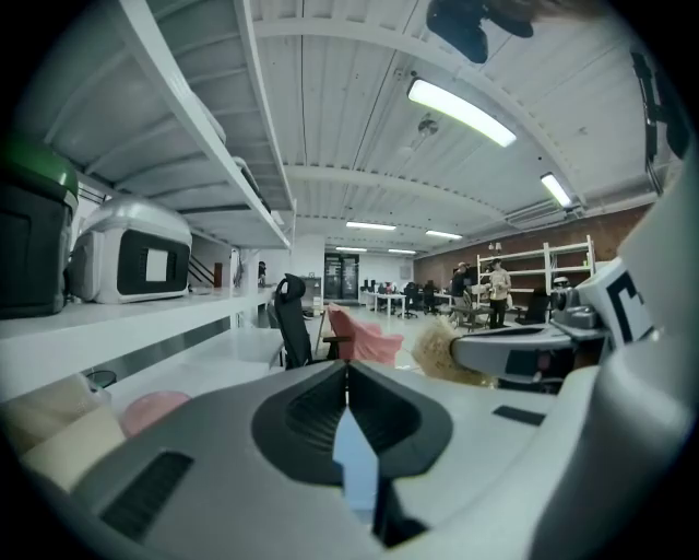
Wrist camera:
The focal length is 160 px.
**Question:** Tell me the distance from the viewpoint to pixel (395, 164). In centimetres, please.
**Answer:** 218.2 cm

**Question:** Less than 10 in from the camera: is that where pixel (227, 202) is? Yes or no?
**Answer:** No

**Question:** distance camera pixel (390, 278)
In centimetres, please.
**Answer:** 532.6 cm

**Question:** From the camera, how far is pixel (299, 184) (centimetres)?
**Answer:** 274.5 cm

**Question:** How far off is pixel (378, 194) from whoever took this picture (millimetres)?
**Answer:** 3085 mm

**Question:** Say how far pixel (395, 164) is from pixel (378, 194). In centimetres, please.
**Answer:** 91.1 cm

